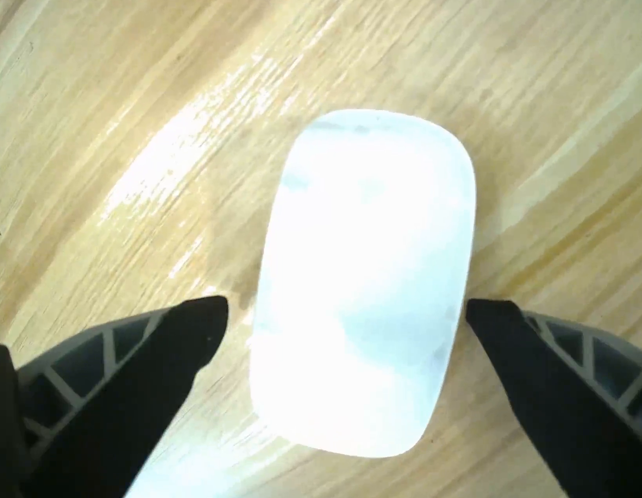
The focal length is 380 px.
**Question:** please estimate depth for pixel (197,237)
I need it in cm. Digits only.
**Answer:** 13.1

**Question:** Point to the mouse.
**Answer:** (366,281)

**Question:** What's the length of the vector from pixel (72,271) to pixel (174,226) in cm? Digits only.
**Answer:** 4.9

